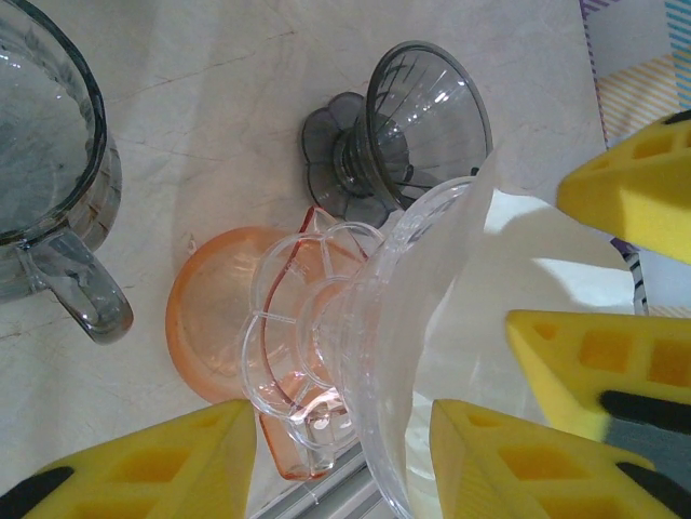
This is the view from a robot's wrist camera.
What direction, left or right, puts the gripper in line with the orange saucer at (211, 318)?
left
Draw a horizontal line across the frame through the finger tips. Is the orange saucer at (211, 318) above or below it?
Above
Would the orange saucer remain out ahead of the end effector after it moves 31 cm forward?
No
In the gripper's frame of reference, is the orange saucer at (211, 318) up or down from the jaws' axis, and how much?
6.2 cm down
